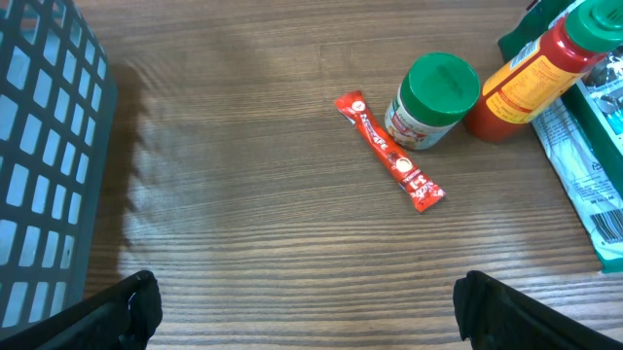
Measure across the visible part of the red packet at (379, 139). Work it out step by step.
Physical size ~ 15.4 cm
Opposite edges: (343, 95), (432, 203)
Size in pixels = sqrt((432 - 343)**2 + (203 - 95)**2) = 140 px
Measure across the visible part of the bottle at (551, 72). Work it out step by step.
Physical size ~ 4.9 cm
Opposite edges: (527, 44), (566, 89)
Size in pixels = sqrt((566 - 527)**2 + (89 - 44)**2) = 60 px
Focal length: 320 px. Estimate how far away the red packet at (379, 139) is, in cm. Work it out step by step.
Distance from the camera = focal length * physical size / size in pixels = 320 * 15.4 / 140 = 35.2 cm
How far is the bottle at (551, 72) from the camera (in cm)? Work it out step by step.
Distance from the camera = focal length * physical size / size in pixels = 320 * 4.9 / 60 = 26.1 cm
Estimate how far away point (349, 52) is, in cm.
39.1
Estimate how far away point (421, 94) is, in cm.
27.9
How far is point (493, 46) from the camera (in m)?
0.402
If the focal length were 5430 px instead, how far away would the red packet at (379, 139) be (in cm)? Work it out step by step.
Distance from the camera = focal length * physical size / size in pixels = 5430 * 15.4 / 140 = 597.3 cm
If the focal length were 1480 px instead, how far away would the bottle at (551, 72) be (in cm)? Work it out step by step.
Distance from the camera = focal length * physical size / size in pixels = 1480 * 4.9 / 60 = 120.9 cm
